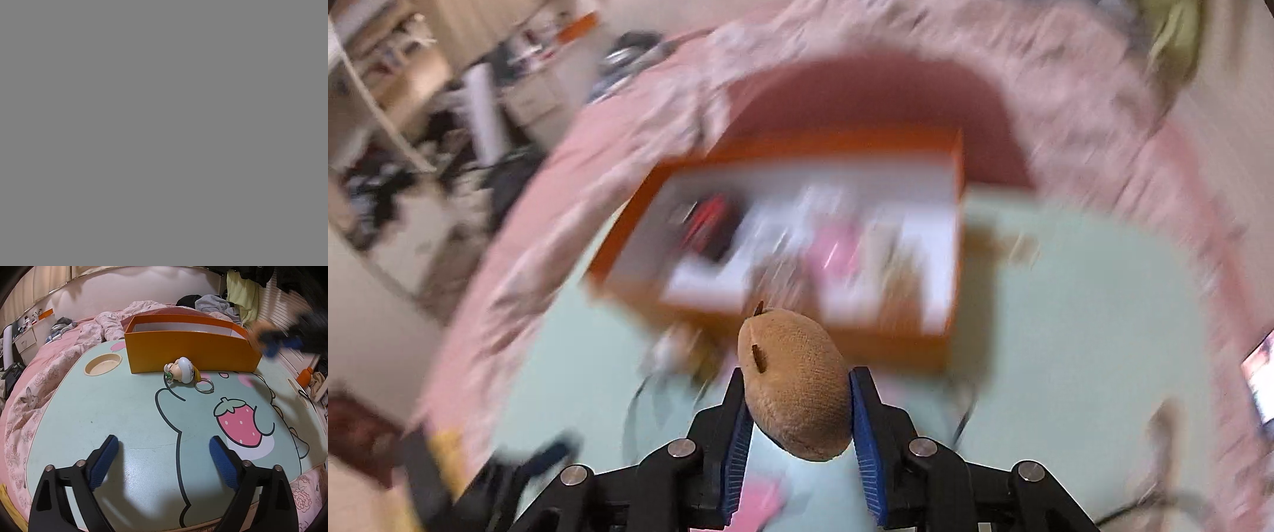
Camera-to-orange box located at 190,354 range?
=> 16.8 centimetres
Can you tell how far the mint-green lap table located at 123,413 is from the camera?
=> 13.9 centimetres
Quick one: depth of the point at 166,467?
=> 10.2 centimetres
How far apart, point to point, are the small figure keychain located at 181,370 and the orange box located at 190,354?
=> 3.7 centimetres
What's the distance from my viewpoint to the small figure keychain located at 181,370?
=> 15.3 centimetres
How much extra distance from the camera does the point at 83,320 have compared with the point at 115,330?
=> 42.5 centimetres
